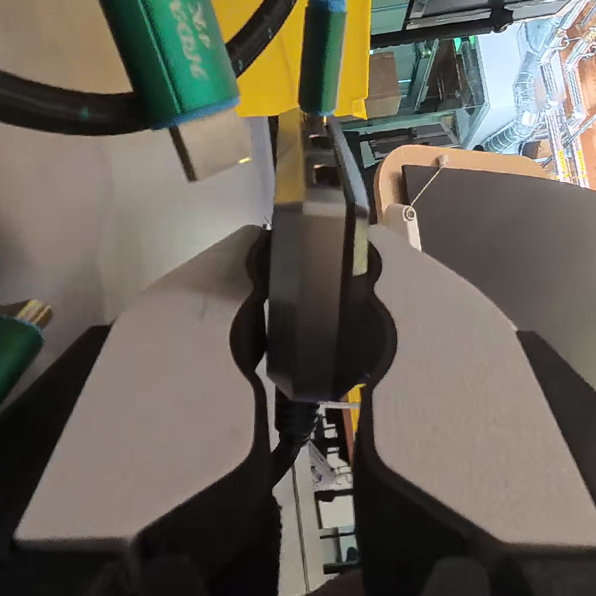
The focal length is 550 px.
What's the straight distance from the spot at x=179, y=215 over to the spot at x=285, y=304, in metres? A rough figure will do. around 0.16 metres
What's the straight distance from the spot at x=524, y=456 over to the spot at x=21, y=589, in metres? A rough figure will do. around 0.06 metres
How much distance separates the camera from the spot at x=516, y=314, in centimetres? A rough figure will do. around 53 centimetres
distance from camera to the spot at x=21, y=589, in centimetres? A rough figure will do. around 6 centimetres
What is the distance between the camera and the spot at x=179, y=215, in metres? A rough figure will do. around 0.25 metres
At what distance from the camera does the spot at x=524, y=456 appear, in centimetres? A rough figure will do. around 7 centimetres
